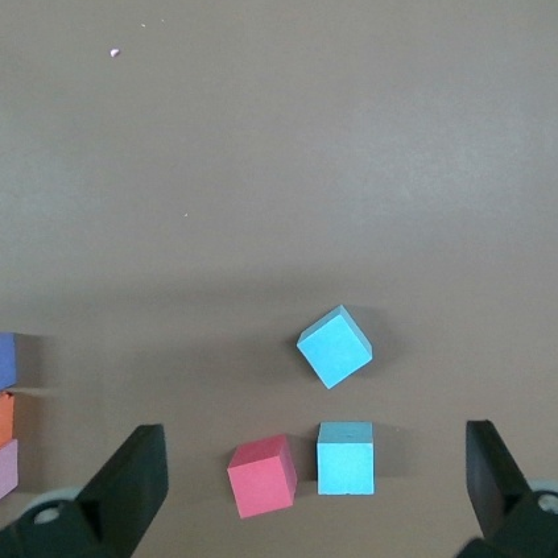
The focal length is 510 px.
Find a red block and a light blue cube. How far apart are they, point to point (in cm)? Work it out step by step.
Red block: at (261, 471), depth ≈ 55.7 cm
Light blue cube: at (335, 346), depth ≈ 54.8 cm
Gap across the image ≈ 16.2 cm
Depth gap = 55.7 - 54.8 = 0.9 cm
Distance = √(gap across the image² + depth gap²) = √(16.2² + 0.9²) = 16.2 cm
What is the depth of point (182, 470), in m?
0.617
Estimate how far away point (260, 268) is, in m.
0.601
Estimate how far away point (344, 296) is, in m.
0.602
